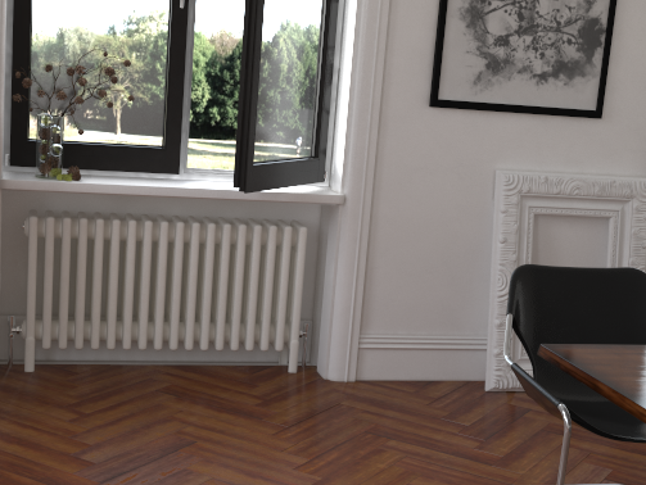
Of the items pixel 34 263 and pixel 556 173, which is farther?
pixel 556 173

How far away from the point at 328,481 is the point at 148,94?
6.88ft

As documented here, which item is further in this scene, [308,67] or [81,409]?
[308,67]

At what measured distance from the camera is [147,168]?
17.5ft

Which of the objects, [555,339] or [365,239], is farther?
[365,239]

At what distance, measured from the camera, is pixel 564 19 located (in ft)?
17.8

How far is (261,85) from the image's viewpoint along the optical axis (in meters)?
4.93

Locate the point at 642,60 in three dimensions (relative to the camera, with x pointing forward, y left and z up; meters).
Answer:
(5.59, -1.56, 0.88)

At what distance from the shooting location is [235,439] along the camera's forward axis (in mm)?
4547

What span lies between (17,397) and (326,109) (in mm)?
1955

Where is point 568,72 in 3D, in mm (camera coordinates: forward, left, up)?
(5486, -1172, 811)

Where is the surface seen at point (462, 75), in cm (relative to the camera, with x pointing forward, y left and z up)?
(535, -65, 78)

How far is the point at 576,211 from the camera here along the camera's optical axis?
18.3 feet

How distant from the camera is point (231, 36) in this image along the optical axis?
27.5 feet

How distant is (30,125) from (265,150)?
1.09m

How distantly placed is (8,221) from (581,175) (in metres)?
2.76

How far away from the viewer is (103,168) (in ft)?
17.3

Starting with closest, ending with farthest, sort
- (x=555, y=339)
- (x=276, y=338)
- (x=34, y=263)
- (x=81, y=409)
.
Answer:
(x=555, y=339), (x=81, y=409), (x=34, y=263), (x=276, y=338)

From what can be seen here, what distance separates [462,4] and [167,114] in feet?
4.77

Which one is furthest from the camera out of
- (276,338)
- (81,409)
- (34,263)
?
(276,338)

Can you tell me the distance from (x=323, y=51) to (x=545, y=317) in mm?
1947

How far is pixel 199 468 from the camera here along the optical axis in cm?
420

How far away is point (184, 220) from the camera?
5544mm
